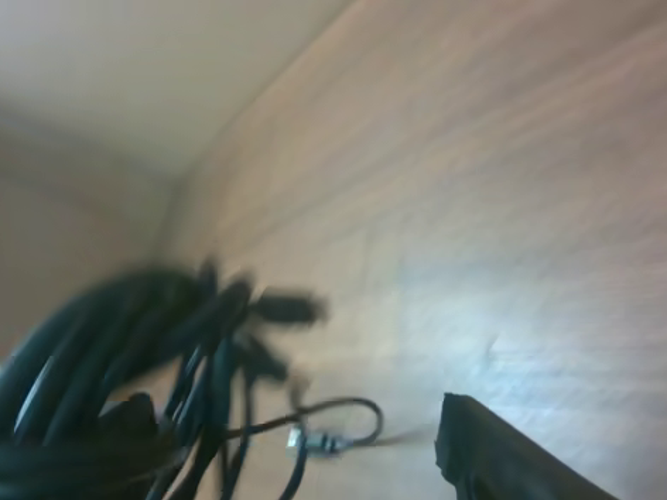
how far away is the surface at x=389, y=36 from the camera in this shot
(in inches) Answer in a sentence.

The distance from the camera to the surface at x=389, y=36 is 16.3 inches.

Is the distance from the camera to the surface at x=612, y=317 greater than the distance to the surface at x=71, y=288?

No

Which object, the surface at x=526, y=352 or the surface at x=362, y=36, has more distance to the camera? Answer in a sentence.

Ranking the surface at x=526, y=352 and the surface at x=362, y=36 by depth, the farther comes out as the surface at x=362, y=36.

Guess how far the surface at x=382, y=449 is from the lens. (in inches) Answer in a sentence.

The estimated depth of the surface at x=382, y=449 from the camera is 10.3 inches.

